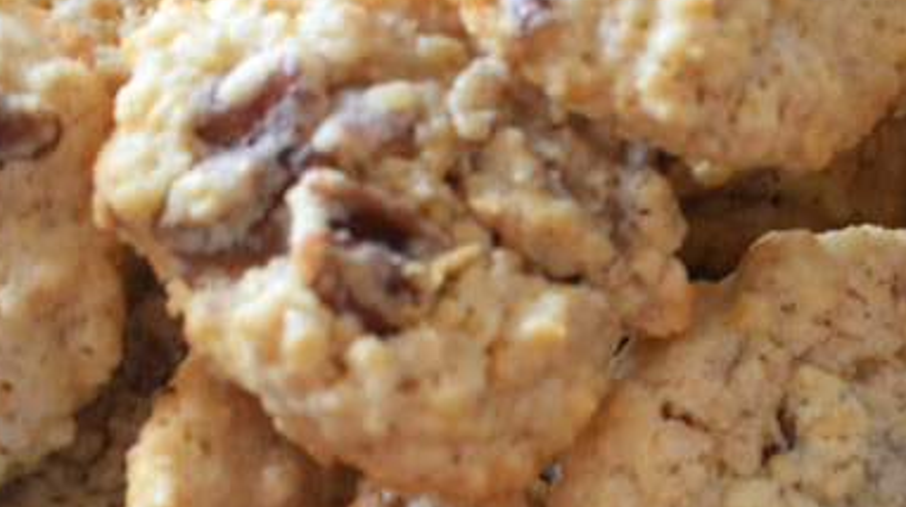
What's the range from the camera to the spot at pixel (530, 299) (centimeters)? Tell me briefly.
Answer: 29.9 cm.
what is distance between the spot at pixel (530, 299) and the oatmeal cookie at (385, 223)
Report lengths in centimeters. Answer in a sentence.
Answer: The distance is about 1.6 cm.
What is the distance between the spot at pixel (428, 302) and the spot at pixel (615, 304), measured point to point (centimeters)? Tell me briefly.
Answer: 2.1 cm or so.
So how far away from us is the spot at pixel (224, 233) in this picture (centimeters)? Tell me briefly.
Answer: Somewhere near 29.7 cm.
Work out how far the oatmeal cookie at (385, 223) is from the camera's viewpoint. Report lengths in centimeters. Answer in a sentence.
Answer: I'd say 29.6 cm.
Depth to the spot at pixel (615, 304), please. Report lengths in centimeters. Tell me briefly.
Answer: Depth: 30.5 cm.
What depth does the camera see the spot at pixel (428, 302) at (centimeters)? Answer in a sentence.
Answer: It's roughly 29.5 cm from the lens.
